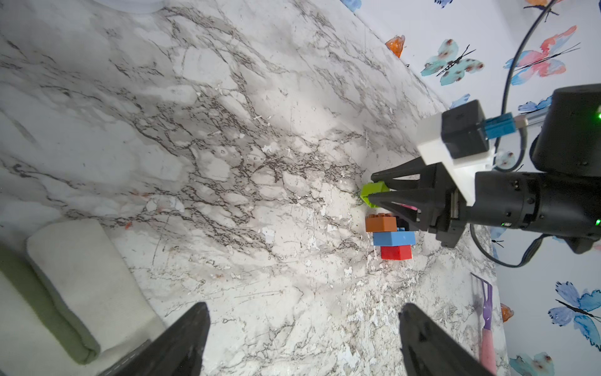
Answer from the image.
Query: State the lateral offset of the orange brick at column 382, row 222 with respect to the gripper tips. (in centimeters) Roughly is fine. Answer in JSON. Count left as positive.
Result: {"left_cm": -11}
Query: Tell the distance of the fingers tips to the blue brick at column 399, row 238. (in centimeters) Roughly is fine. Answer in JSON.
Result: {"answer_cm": 25}
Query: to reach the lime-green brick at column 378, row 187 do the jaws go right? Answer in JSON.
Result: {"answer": true}
